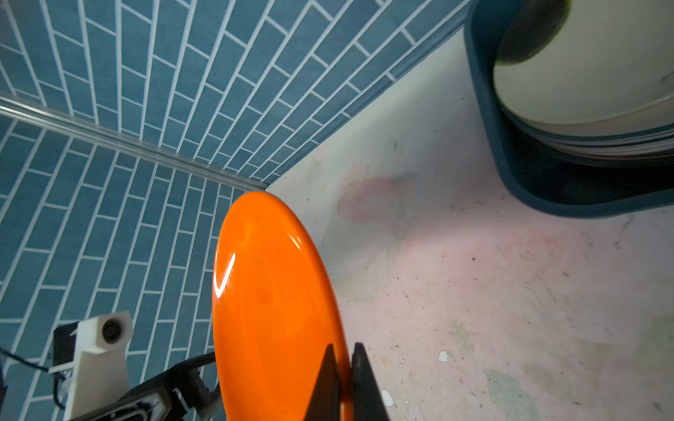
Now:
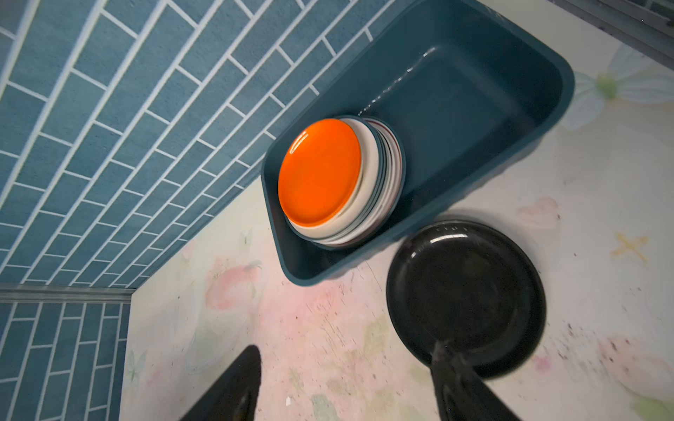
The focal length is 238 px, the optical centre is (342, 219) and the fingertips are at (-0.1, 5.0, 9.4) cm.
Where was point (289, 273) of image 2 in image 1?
[520, 187]
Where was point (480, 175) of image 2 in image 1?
out of view
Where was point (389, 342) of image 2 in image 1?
out of view
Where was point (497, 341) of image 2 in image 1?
out of view
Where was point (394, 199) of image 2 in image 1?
out of view
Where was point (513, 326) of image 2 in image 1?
out of view
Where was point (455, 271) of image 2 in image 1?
out of view
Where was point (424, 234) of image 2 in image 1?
out of view
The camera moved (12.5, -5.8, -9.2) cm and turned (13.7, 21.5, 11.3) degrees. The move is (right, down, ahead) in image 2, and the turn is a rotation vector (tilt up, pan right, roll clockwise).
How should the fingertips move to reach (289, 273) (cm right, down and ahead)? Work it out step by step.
In image 1: (520, 187)
Lens distortion: small
Corrected for the turn = (520, 187) rotated by (-13.7, -21.5, -11.3) degrees = (403, 225)
Parallax in x = 403 − 289 = 114 px
Pixels from centre = 403 − 342 = 61 px
Depth = (focal length × move right − pixels from centre × move ahead) / parallax = (238 × 12.5 − 61 × (-9.2)) / 114 = (2975 − (-561.2)) / 114 = 3536.2 / 114 = 31.0 cm
Right of the camera ≈ -6.9 cm
Down from the camera ≈ 6.6 cm
From the fingertips = (right, down, depth) − fingertips = (-6.9, 6.6, 31.0) − (-0.1, 5.0, 9.4) = (-6.8, 1.6, 21.6) cm
Between the fingers? no
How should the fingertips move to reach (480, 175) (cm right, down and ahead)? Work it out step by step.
In image 1: out of view, so can't triangulate
Depth by eye ≈ 21.6 cm
Right of the camera ≈ 12.6 cm
Down from the camera ≈ -3.8 cm
From the fingertips = (right, down, depth) − fingertips = (12.6, -3.8, 21.6) − (-0.1, 5.0, 9.4) = (12.7, -8.8, 12.2) cm
Between the fingers? no
